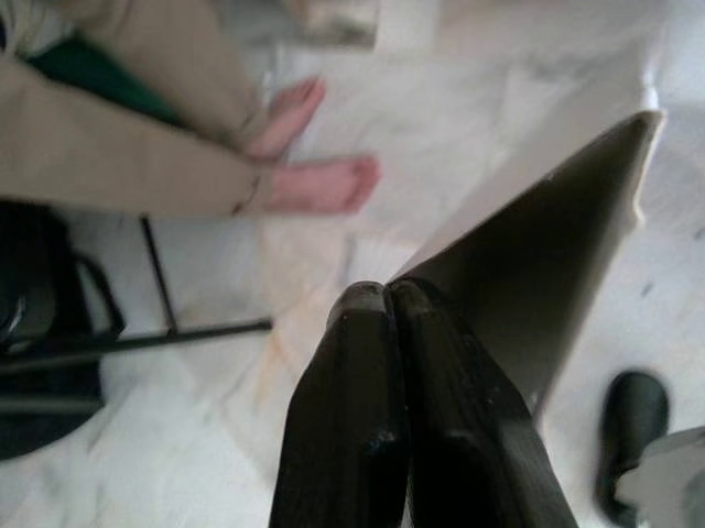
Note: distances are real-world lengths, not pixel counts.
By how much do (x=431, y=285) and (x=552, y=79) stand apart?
0.703 m

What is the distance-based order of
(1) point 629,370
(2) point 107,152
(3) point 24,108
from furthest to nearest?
(1) point 629,370
(2) point 107,152
(3) point 24,108

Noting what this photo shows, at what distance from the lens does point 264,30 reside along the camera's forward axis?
35.57 inches

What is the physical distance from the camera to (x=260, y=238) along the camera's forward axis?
0.839 m

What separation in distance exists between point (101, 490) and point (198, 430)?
0.272 m

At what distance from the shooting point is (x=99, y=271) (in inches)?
38.02

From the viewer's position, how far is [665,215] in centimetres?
57.9

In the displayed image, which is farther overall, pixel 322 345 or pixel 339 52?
pixel 339 52

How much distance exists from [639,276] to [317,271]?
0.478 m

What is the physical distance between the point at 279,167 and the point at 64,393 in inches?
21.83

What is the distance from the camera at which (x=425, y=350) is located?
67mm

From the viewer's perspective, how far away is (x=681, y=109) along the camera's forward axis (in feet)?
1.946

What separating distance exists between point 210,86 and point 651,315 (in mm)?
642

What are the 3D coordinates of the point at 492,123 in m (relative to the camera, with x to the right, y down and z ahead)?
(0.211, -0.220, 0.692)

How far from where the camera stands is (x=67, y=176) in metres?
0.418

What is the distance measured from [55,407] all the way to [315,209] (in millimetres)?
557

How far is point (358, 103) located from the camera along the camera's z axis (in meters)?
0.796

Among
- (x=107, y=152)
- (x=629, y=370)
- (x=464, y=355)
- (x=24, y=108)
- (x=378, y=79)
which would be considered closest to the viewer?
(x=464, y=355)

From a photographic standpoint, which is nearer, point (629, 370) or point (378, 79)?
point (629, 370)

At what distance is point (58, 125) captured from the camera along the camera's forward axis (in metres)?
0.395

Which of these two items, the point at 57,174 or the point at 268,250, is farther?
the point at 268,250

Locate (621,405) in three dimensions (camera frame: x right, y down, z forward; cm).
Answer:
(33.0, 17.5, 55.2)

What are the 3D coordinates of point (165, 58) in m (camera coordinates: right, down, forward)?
(-0.222, -0.239, 0.512)
